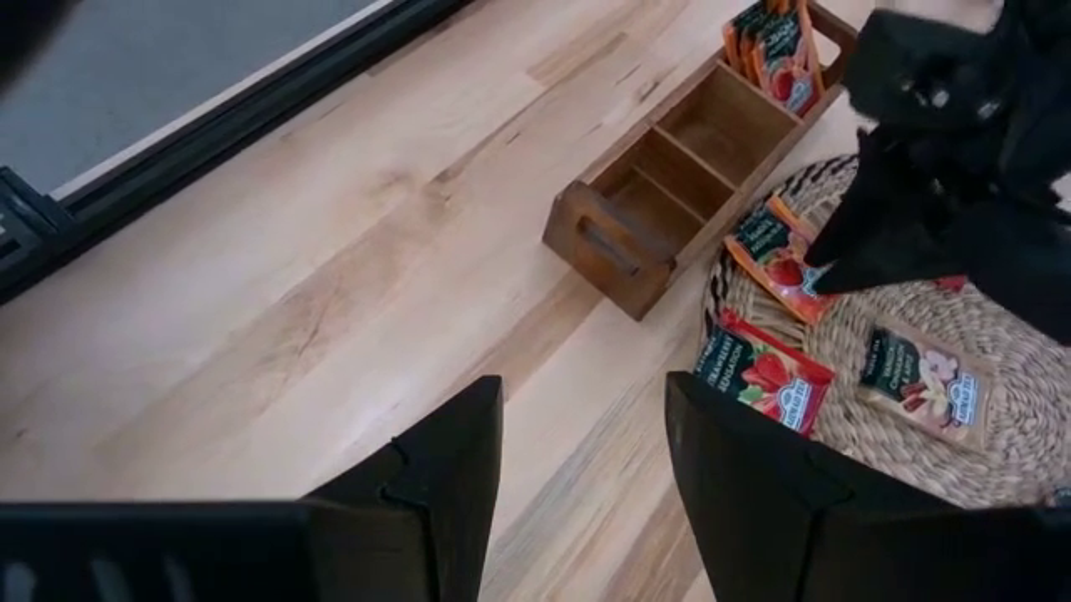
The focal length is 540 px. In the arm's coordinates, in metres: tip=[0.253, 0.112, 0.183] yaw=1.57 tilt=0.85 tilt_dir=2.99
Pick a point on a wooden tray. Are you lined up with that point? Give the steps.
Wooden tray: at (653, 206)
Spot straight below the gripper: (498, 516)
Gap right in the image: about 0.092 m
Gap up in the image: about 0.186 m
Image right, in the arm's axes = (cos(yaw), sin(yaw)) = (cos(1.57), sin(1.57)) = (0.001, 1.000)
Image up, in the arm's axes = (-sin(yaw), cos(yaw)) = (-1.000, 0.001)
Move = gap right * image right + gap up * image up = 0.092 * (0.001, 1.000) + 0.186 * (-1.000, 0.001) = (-0.186, 0.092) m
New position = tip + move = (0.253, 0.112) + (-0.186, 0.092) = (0.067, 0.204) m
Distance to move = sqrt((-0.186)^2 + 0.092^2) = 0.208 m
Lined up (within 0.02 m)? 0.208 >= 0.02, so no
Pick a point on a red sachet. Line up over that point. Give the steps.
Red sachet: at (753, 368)
Spot straight below the gripper: (498, 516)
Gap right in the image: about 0.142 m
Gap up in the image: about 0.079 m
Image right, in the arm's axes = (cos(yaw), sin(yaw)) = (cos(1.57), sin(1.57)) = (0.001, 1.000)
Image up, in the arm's axes = (-sin(yaw), cos(yaw)) = (-1.000, 0.001)
Move = gap right * image right + gap up * image up = 0.142 * (0.001, 1.000) + 0.079 * (-1.000, 0.001) = (-0.079, 0.142) m
New position = tip + move = (0.253, 0.112) + (-0.079, 0.142) = (0.174, 0.254) m
Distance to move = sqrt((-0.079)^2 + 0.142^2) = 0.162 m
Lined up to begin with (within 0.02 m)? 0.162 >= 0.02, so no
